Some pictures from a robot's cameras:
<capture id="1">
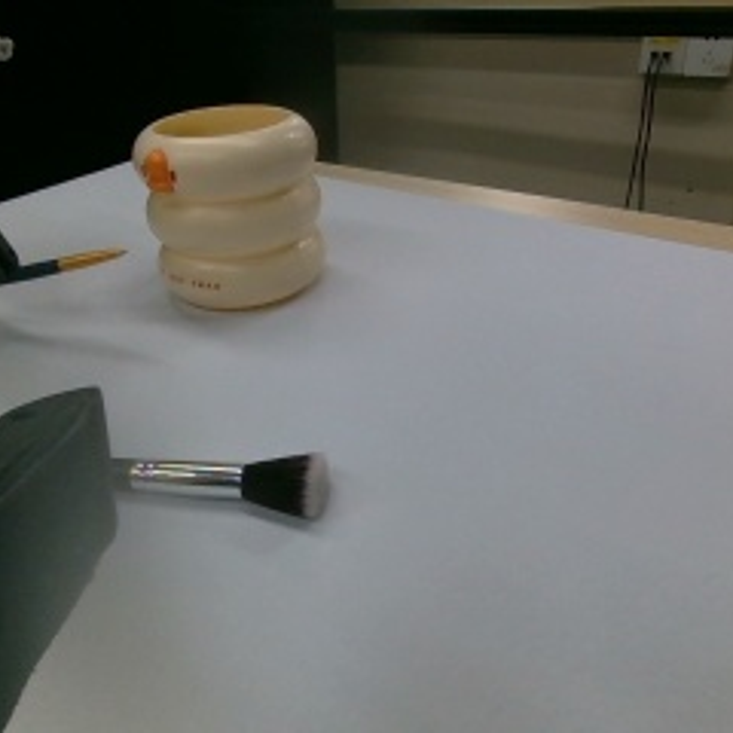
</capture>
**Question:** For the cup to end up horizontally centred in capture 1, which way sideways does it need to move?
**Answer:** right

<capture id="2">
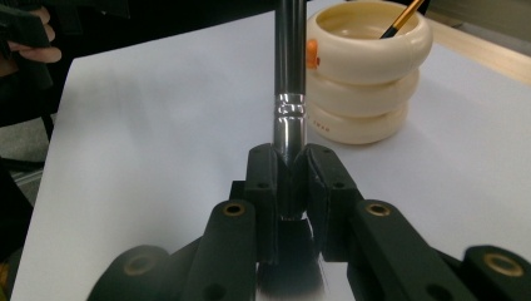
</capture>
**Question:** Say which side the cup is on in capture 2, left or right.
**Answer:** right

